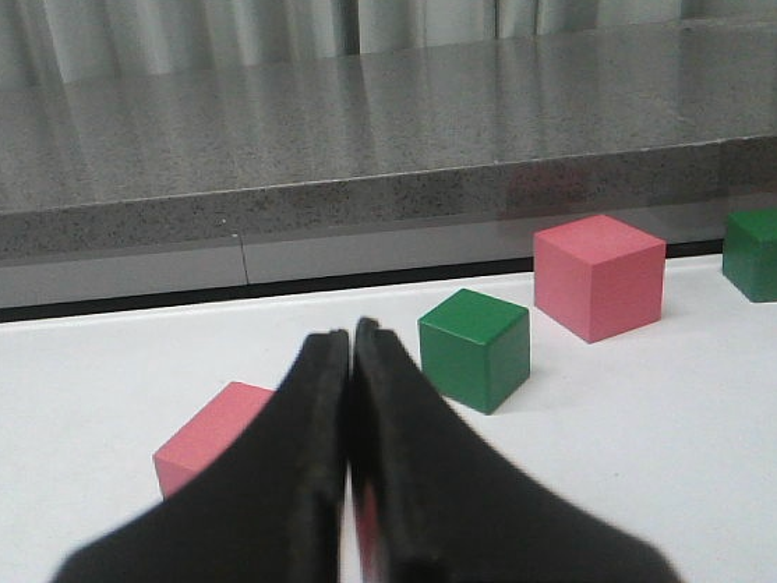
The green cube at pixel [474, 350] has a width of 6.7 centimeters.
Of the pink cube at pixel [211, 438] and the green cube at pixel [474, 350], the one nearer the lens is the pink cube.
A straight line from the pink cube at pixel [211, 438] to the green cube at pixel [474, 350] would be 15.7 centimeters long.
